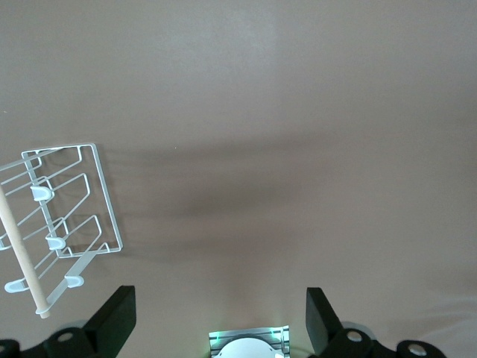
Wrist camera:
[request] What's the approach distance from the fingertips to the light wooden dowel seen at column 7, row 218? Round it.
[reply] 23 centimeters
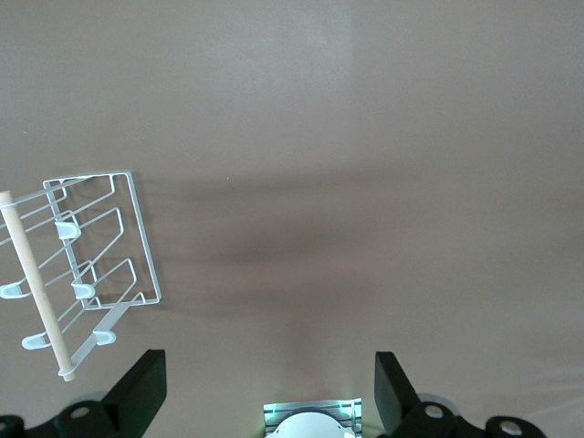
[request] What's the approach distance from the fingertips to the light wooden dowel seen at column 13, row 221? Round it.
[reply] 22 centimeters
